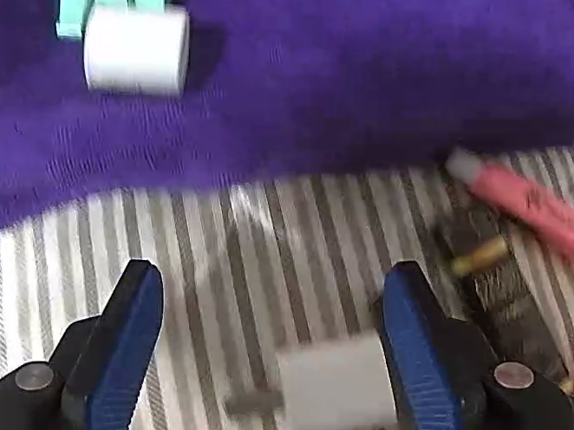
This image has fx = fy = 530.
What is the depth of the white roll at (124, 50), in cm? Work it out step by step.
Actual size ≈ 3.4 cm
Edge pixels: (83, 50), (188, 50)
Apparent size = 188 − 83 = 105 px
Depth = focal length × actual size ÷ apparent size = 530 × 3.4 ÷ 105 = 17.2 cm
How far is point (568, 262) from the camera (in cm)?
17.5
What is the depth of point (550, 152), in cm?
19.6
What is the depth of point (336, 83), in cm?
19.5
